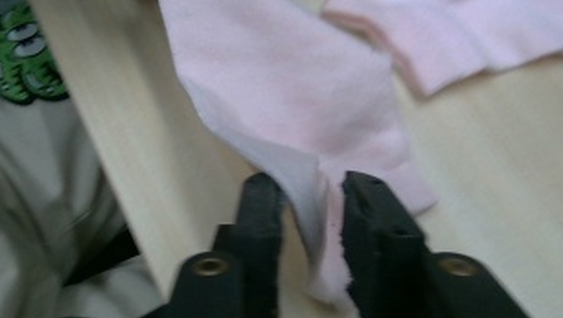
Could you figure out which of the surface at (91, 147) and the surface at (133, 111) is farther away?
surface at (91, 147)

Seen from the camera, which is farther off, the surface at (468, 107) or the surface at (186, 285)?
surface at (468, 107)

Nearer to camera: the surface at (335, 102), or the surface at (528, 4)?
surface at (335, 102)

Give me the depth of the surface at (153, 37). Answer in centimeters. Just the number.
18.1

